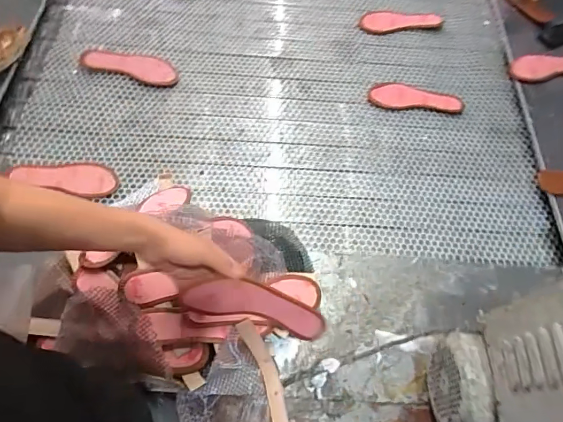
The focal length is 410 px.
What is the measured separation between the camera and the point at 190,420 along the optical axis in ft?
2.066

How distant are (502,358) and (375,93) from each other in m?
0.674

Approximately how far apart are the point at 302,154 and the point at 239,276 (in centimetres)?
43.9

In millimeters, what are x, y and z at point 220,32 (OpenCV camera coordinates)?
(-157, -461, 1051)

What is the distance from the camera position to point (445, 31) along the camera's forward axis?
1.088 metres

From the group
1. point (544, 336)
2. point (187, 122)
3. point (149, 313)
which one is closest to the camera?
point (544, 336)

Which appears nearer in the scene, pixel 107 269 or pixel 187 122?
pixel 107 269

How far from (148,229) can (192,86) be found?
585mm

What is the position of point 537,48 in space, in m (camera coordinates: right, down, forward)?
(0.696, -0.442, 1.098)

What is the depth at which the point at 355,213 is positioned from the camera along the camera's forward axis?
856 millimetres

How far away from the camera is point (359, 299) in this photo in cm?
73.9

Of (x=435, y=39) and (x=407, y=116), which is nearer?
(x=407, y=116)

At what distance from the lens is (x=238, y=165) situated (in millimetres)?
895

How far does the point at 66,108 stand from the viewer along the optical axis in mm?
914

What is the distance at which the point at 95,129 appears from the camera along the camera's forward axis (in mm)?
909

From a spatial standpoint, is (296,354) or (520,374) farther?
(296,354)

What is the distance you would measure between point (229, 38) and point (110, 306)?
29.03 inches

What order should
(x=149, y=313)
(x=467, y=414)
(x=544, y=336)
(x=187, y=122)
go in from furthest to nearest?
(x=187, y=122) → (x=149, y=313) → (x=467, y=414) → (x=544, y=336)

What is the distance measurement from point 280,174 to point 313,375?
1.397 feet

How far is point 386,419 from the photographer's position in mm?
641

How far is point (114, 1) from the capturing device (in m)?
1.095

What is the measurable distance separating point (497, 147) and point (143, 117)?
821 mm

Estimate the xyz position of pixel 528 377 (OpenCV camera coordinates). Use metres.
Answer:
(0.276, 0.186, 0.454)
